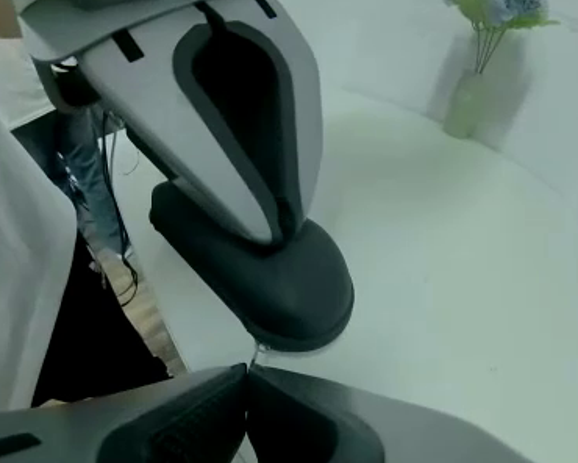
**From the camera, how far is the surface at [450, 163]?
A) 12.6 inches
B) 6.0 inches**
A

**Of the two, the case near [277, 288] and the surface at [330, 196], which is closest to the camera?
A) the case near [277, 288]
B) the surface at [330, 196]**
A

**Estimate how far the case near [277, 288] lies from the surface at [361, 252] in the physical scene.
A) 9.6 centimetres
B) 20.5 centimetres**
A

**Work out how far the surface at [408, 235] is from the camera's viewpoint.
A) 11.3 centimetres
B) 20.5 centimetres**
B

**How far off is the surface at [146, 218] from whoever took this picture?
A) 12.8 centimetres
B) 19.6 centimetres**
B

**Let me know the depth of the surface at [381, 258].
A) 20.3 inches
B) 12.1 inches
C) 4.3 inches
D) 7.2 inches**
D

